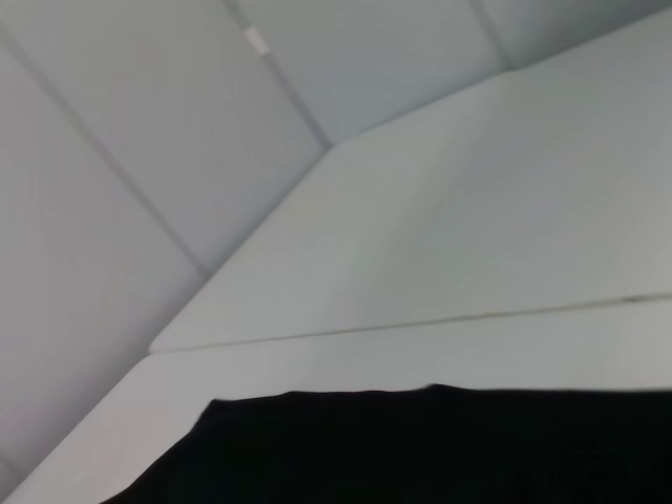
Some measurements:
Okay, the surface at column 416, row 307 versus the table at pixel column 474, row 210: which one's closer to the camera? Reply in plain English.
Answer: Comparing the surface at column 416, row 307 and the table at pixel column 474, row 210, the smaller distance from the camera belongs to the surface at column 416, row 307.
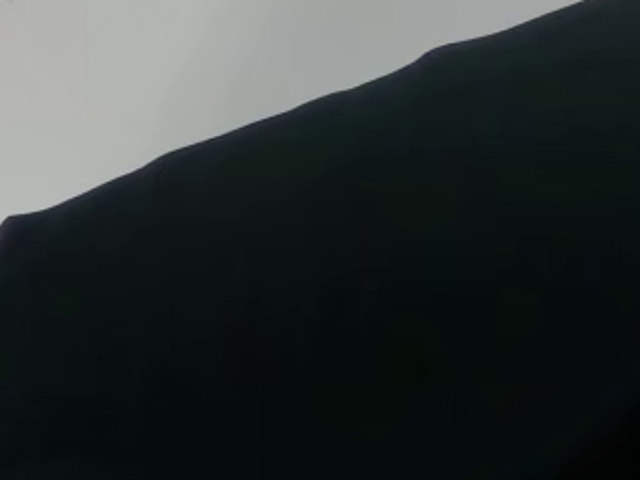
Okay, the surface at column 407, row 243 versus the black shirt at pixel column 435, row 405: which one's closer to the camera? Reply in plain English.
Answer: Comparing the surface at column 407, row 243 and the black shirt at pixel column 435, row 405, the smaller distance from the camera belongs to the black shirt at pixel column 435, row 405.
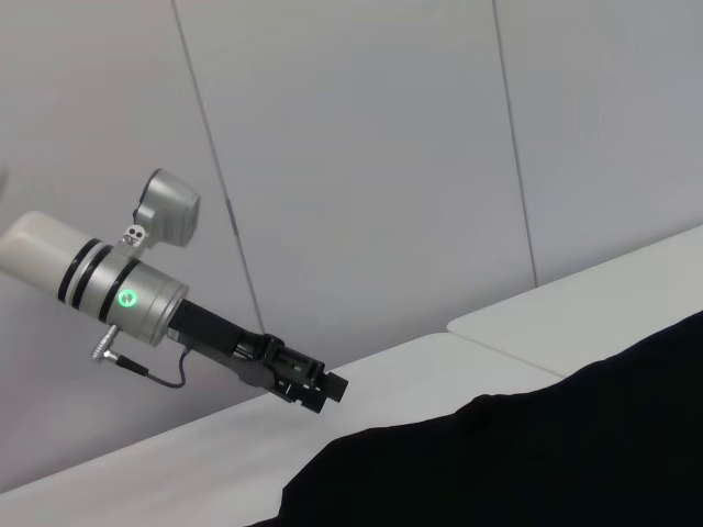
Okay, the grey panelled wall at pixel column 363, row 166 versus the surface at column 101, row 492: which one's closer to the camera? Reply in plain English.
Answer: Comparing the grey panelled wall at pixel column 363, row 166 and the surface at column 101, row 492, the smaller distance from the camera belongs to the surface at column 101, row 492.
